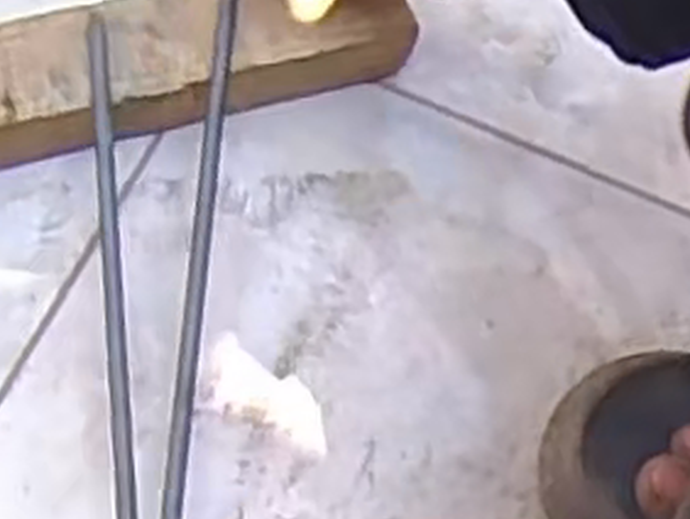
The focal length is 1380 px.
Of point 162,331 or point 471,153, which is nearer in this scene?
point 162,331

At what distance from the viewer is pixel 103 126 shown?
0.63 m

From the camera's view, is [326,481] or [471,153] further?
[471,153]

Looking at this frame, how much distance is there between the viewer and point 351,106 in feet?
2.22

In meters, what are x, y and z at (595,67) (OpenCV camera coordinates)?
(0.125, -0.096, 0.701)

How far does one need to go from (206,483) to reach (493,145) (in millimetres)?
220

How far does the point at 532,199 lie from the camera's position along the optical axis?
2.205 ft

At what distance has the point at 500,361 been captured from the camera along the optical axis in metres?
0.63

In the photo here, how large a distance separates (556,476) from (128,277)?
0.21 m

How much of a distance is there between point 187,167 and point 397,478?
177 mm

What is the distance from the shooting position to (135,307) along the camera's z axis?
61.9cm

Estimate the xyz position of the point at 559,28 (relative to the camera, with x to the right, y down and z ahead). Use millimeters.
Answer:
(108, -118, 712)

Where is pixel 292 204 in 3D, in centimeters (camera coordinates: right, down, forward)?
(-2.5, -2.6, 65.2)

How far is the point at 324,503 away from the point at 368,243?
0.13 m

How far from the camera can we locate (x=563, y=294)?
0.65m

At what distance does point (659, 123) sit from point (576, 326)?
0.390 feet

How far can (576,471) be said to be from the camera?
0.56 m

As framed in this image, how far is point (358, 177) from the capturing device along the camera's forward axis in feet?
2.17

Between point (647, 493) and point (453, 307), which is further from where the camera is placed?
point (453, 307)

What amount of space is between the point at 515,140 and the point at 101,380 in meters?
0.23

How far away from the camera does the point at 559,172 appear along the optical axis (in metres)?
0.68
